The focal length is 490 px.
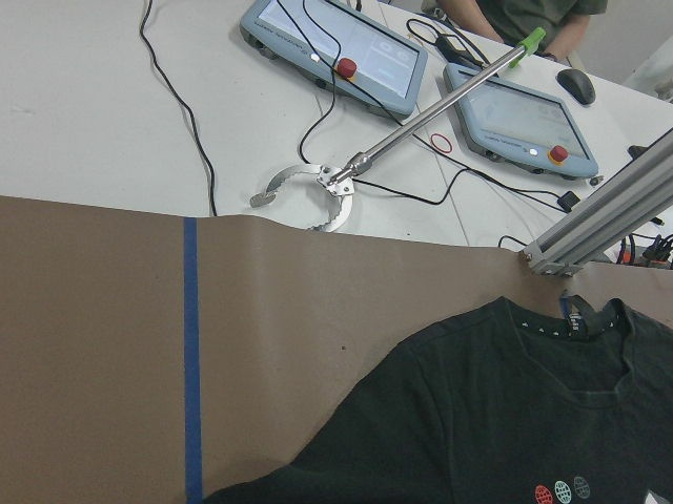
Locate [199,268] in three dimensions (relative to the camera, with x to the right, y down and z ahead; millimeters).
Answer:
(-108, 11, 383)

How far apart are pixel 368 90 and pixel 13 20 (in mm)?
474

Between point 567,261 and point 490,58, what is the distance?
2.323 ft

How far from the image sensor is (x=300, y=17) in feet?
2.605

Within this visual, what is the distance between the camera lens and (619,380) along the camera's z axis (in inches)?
19.79

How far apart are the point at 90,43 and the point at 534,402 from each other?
66.0cm

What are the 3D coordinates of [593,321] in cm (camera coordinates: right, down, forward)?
(27.7, 7.3, 52.7)

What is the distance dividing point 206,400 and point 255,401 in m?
0.034

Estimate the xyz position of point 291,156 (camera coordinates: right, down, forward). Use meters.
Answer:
(-0.061, -0.131, 0.655)

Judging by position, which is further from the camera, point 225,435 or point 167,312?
point 167,312

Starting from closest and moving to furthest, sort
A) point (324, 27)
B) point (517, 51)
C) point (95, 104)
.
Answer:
point (95, 104) < point (324, 27) < point (517, 51)

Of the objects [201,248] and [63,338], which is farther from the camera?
[201,248]

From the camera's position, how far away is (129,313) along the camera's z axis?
13.49 inches

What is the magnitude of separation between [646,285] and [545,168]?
29.7 centimetres

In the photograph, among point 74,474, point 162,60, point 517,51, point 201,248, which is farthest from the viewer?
point 517,51

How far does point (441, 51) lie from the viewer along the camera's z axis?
99.6 cm

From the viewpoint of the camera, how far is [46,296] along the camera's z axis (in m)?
0.327

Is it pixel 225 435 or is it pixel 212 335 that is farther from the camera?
pixel 212 335

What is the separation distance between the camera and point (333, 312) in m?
0.413

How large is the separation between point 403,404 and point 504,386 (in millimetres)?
112

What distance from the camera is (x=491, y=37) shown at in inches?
53.78

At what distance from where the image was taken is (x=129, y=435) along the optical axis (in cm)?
30.1

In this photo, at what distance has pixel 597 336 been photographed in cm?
53.1
